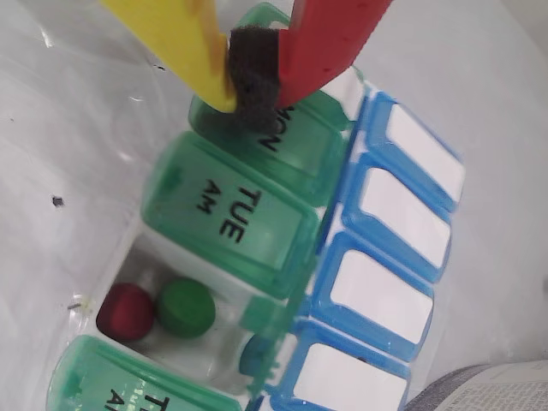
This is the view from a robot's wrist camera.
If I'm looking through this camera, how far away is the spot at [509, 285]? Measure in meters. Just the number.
0.107
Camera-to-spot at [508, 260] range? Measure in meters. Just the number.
0.106
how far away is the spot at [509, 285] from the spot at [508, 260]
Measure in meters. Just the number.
0.013
